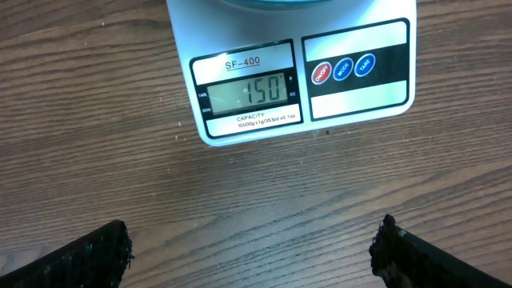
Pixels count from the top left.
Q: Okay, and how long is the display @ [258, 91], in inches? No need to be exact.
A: It measures roughly 2 inches.
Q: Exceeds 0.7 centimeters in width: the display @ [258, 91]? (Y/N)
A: Y
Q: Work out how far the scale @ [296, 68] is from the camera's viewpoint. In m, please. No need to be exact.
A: It's about 0.17 meters away.
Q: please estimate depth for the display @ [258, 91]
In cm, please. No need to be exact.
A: 18 centimeters.
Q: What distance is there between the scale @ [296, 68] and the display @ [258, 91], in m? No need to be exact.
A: About 0.03 meters apart.
